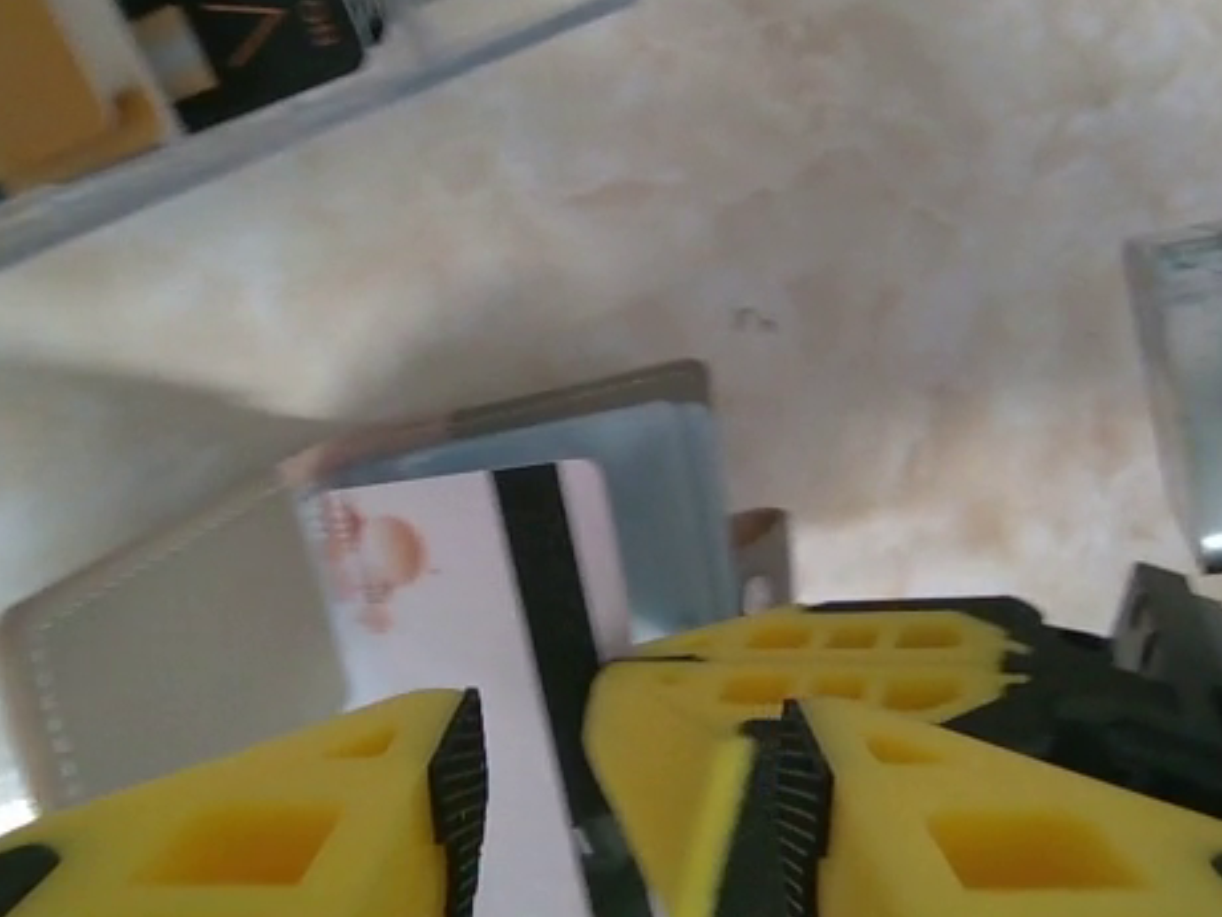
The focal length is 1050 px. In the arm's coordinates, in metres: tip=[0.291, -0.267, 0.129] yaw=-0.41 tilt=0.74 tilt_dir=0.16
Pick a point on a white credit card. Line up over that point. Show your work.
White credit card: at (444, 620)
Spot straight below the gripper: (262, 528)
Offset right in the image ~ 0.024 m
Offset up in the image ~ -0.016 m
Image right, in the arm's axes = (cos(yaw), sin(yaw)) = (cos(-0.41), sin(-0.41)) = (0.917, -0.399)
Image up, in the arm's axes = (-sin(yaw), cos(yaw)) = (0.399, 0.917)
Move = offset right * image right + offset up * image up = 0.024 * (0.917, -0.399) + (-0.016) * (0.399, 0.917) = (0.016, -0.024) m
Goal = tip + move = (0.291, -0.267) + (0.016, -0.024) = (0.307, -0.291) m
Length of the move = sqrt(0.016**2 + (-0.024)**2) = 0.029 m
Lined up before moving (within 0.02 m)? 0.029 >= 0.02, so no
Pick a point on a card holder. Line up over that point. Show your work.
Card holder: at (168, 647)
Spot straight below the gripper: (262, 528)
Offset right in the image ~ -0.019 m
Offset up in the image ~ -0.011 m
Image right, in the arm's axes = (cos(yaw), sin(yaw)) = (cos(-0.41), sin(-0.41)) = (0.917, -0.399)
Image up, in the arm's axes = (-sin(yaw), cos(yaw)) = (0.399, 0.917)
Move = offset right * image right + offset up * image up = -0.019 * (0.917, -0.399) + (-0.011) * (0.399, 0.917) = (-0.022, -0.003) m
Goal = tip + move = (0.291, -0.267) + (-0.022, -0.003) = (0.269, -0.270) m
Length of the move = sqrt((-0.022)**2 + (-0.003)**2) = 0.022 m
Lined up before moving (within 0.02 m)? 0.022 >= 0.02, so no
